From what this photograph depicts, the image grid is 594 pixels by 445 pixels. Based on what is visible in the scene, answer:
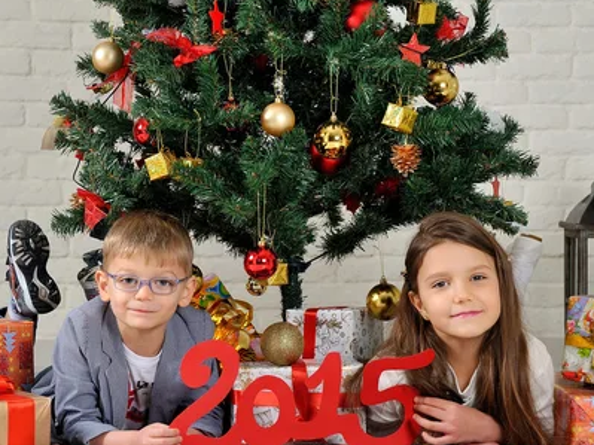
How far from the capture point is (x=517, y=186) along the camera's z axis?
4032 mm

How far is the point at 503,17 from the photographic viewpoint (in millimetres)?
4092

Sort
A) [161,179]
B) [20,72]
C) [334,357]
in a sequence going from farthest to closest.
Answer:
1. [20,72]
2. [161,179]
3. [334,357]

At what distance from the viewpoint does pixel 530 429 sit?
7.19 ft

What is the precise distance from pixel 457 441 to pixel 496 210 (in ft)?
1.89

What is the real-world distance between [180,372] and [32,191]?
6.77 feet

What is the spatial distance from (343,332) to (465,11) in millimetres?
1949

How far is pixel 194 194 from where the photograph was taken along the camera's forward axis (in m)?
2.33

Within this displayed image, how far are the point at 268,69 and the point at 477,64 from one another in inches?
63.2

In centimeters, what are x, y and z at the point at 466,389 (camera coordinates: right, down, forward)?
(32, 32, 226)

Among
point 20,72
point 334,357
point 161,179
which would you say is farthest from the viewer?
point 20,72

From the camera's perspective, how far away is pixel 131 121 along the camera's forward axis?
8.36ft

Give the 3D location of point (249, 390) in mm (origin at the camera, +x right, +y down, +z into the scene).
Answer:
(-84, 295, 2080)

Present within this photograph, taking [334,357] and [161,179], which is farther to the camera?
[161,179]

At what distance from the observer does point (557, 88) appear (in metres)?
4.09

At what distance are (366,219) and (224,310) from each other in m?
0.36

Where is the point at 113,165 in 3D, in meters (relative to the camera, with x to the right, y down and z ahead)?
(-0.38, -0.12, 2.47)

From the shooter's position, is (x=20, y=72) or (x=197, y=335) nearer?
(x=197, y=335)

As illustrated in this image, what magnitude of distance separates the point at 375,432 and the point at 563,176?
6.49 ft

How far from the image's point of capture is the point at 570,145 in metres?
4.07

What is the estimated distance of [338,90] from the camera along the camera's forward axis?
8.12 ft

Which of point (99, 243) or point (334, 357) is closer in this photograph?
point (334, 357)

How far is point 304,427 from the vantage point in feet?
6.90
